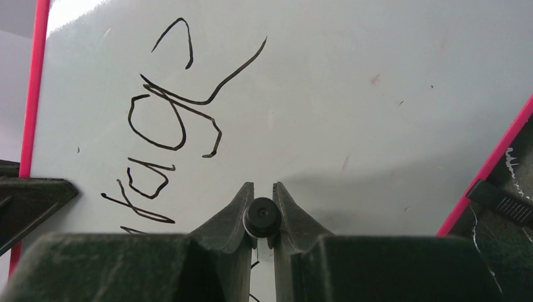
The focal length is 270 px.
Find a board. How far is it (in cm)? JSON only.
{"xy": [350, 100], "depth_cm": 15.4}
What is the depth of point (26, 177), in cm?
17.5
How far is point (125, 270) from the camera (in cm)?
3.1
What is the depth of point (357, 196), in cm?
17.2
